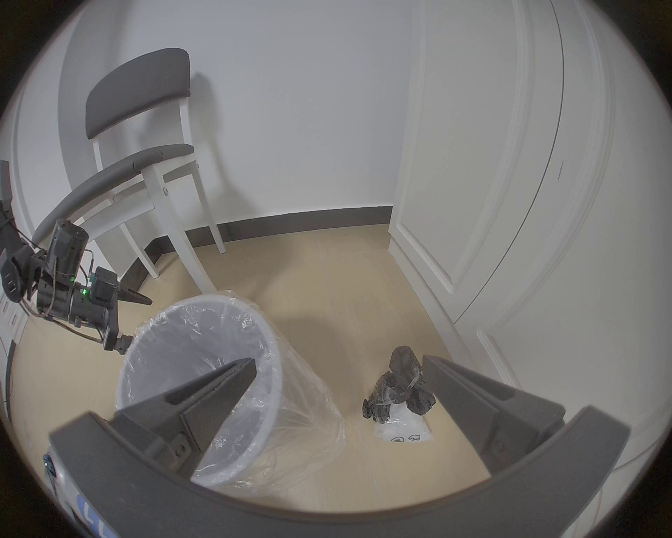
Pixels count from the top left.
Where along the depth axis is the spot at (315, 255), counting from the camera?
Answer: About 68.3 cm.
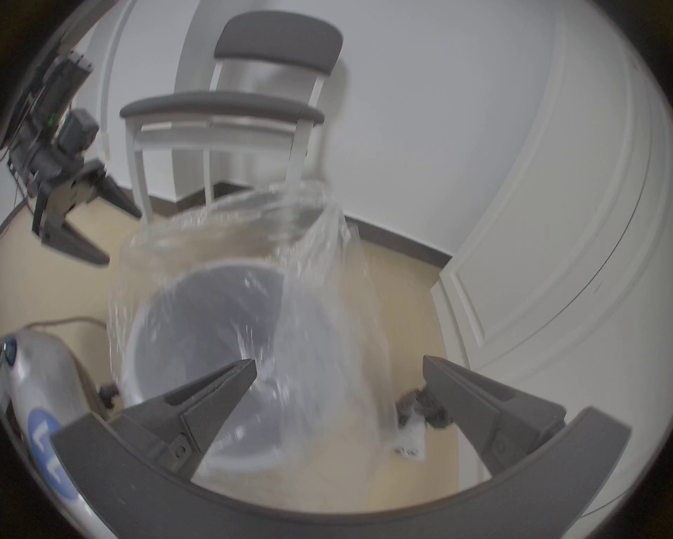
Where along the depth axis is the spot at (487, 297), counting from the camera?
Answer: About 40.3 cm.
